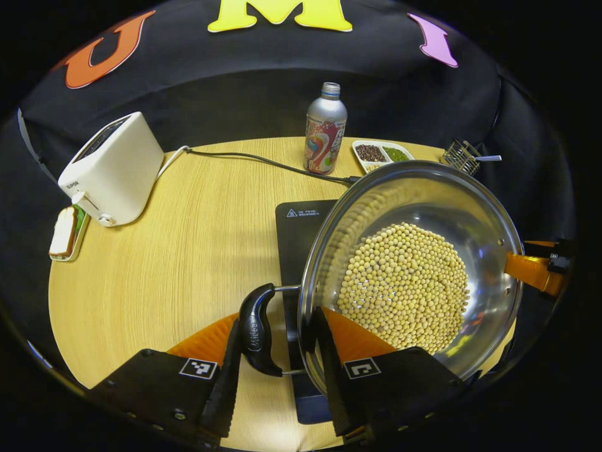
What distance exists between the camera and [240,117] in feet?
1.311

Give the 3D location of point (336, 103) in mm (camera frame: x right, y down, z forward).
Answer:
(52, -190, 225)

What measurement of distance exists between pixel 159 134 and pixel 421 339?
0.658 m

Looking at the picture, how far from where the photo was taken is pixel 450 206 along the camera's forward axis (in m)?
0.174

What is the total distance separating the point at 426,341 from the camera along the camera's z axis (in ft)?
0.455

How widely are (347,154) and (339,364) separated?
0.392 m

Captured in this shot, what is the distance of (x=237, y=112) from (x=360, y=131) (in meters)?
0.334

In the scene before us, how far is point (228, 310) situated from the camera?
8.20 inches

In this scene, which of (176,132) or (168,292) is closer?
(168,292)

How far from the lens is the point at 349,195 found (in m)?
0.141

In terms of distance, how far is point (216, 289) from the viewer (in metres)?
0.222

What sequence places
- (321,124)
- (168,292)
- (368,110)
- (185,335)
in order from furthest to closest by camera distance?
(368,110) > (321,124) > (168,292) > (185,335)

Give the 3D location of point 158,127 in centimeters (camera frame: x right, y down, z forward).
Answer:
(-34.9, -28.5, 35.1)

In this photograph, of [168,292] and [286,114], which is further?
[286,114]

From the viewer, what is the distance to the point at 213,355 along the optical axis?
73 mm

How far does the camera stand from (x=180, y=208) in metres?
0.286

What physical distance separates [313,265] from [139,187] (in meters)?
0.332
